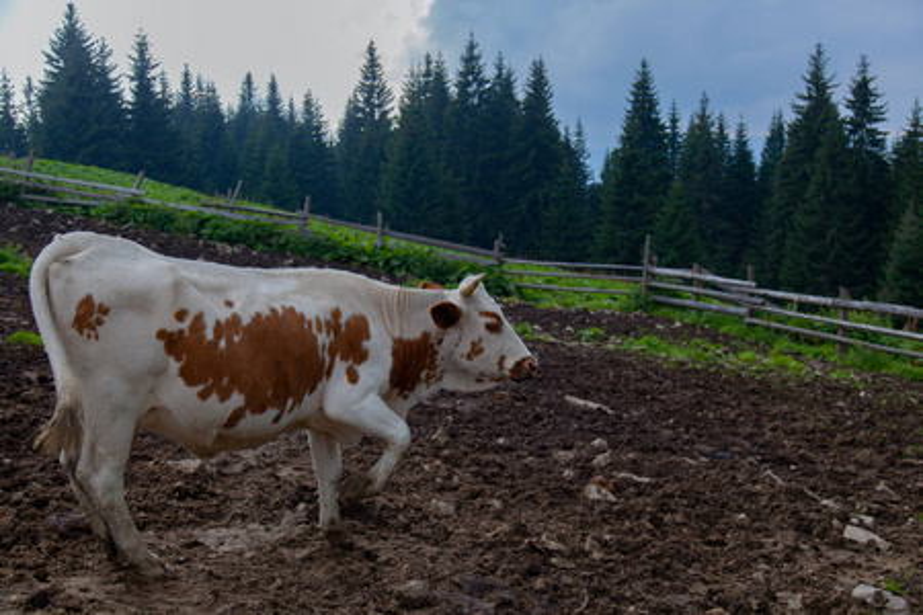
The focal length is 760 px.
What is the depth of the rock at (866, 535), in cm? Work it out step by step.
Opposite edges: (843, 529), (890, 546)
True size: about 31.6 cm
Size in the image = sqrt((890 - 843)^2 + (546 - 529)^2) = 50 px
Depth = focal length * true size / size in the image = 760 * 31.6 / 50 = 480.3 cm
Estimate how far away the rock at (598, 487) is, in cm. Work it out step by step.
Opposite edges: (583, 490), (613, 490)
True size: about 20.4 cm
Size in the image = 613 - 583 = 30 px
Depth = focal length * true size / size in the image = 760 * 20.4 / 30 = 516.8 cm
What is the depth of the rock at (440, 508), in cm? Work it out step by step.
Opposite edges: (428, 505), (456, 511)
True size: about 17.9 cm
Size in the image = sqrt((456 - 428)^2 + (511 - 505)^2) = 29 px
Depth = focal length * true size / size in the image = 760 * 17.9 / 29 = 469.1 cm
